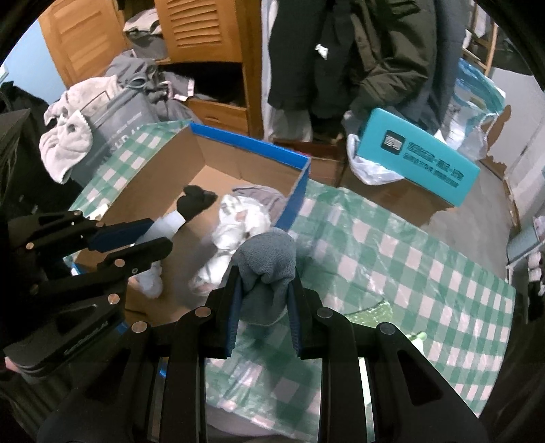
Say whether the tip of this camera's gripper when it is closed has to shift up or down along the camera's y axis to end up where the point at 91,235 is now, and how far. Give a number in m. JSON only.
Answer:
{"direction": "up", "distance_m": 0.025}

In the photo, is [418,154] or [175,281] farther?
[418,154]

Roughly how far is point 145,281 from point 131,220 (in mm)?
103

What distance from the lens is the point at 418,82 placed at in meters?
0.278

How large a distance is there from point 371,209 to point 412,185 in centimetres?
24.5

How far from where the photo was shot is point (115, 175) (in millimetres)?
426

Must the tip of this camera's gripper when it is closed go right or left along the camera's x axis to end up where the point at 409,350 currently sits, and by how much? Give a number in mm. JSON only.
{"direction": "right", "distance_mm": 51}

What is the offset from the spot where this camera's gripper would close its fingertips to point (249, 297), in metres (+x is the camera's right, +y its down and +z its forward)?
(-0.009, 0.006, -0.020)

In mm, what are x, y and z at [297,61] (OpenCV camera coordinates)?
(84, -394, 410)

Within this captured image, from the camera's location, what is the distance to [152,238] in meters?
0.149

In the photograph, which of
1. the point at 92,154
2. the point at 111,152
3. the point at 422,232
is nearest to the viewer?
the point at 422,232

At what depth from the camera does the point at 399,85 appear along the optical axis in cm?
30.7

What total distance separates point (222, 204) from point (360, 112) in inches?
15.36

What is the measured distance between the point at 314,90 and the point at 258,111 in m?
0.339

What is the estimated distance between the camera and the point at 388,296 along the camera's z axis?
274mm

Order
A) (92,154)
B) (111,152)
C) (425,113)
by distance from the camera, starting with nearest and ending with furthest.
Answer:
(425,113) → (92,154) → (111,152)

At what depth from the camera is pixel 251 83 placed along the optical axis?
0.647m

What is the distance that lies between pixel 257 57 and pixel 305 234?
652 mm

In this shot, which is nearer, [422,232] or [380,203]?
[422,232]

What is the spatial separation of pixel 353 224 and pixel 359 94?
12.72 inches

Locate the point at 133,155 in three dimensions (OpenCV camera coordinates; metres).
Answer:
(-0.340, -0.168, 0.452)

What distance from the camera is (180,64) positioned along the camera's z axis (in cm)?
75.3

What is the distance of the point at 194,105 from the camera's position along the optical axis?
2.727 feet

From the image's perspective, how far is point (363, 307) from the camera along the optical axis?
26.8 cm

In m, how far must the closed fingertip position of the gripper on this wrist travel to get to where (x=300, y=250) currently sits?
0.181

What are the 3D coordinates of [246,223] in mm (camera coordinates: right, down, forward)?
(-20, 4, 245)

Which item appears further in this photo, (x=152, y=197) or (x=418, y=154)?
(x=418, y=154)
